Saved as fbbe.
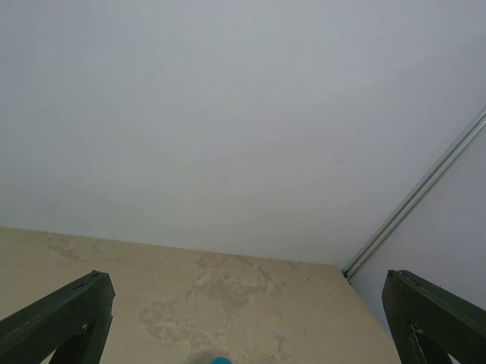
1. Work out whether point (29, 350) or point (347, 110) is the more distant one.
point (347, 110)
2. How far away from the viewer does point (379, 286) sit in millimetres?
roughly 908 mm
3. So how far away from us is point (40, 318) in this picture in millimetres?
roughly 65 mm
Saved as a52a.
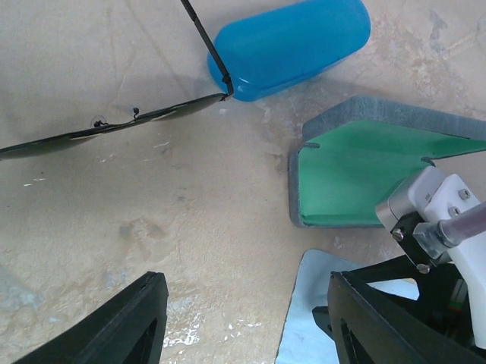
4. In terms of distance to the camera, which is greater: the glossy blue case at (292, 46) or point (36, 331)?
the glossy blue case at (292, 46)
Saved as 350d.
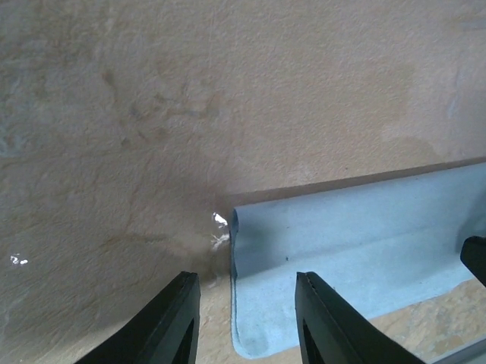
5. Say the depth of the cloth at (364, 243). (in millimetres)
roughly 122 mm
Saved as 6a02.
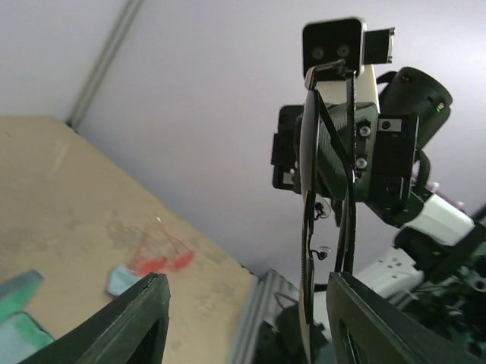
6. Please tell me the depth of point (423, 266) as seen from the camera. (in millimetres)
roughly 478 mm
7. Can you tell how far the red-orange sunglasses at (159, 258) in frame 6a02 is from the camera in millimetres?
roughly 622 mm
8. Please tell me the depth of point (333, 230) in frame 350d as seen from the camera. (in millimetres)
roughly 114 mm
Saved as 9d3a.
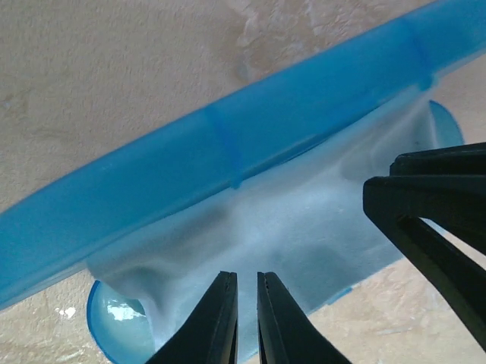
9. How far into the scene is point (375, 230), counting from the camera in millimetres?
roughly 127 mm
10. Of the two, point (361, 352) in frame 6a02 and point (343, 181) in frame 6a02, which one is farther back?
point (343, 181) in frame 6a02
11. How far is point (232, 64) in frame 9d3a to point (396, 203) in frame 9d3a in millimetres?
roughly 80 mm
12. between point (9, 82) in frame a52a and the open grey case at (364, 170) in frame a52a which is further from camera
the open grey case at (364, 170) in frame a52a
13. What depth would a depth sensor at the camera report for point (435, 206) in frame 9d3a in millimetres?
roughly 77 mm
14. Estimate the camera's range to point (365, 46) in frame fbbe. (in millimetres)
roughly 548 mm
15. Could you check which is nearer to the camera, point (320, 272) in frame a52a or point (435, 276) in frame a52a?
point (435, 276) in frame a52a
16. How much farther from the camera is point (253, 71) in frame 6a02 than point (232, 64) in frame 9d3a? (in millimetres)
628 mm
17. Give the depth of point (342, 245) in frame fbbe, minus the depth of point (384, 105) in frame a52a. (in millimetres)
733 mm
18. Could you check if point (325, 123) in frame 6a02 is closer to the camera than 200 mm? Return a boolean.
true
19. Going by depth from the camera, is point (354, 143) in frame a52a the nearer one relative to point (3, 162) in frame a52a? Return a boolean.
false
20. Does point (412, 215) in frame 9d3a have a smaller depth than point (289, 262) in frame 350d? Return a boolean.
true
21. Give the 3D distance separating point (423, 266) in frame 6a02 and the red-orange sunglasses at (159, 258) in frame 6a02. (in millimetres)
roughly 490 mm
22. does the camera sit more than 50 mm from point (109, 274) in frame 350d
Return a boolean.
true
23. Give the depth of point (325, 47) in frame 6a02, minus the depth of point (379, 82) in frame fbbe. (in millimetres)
-395 mm
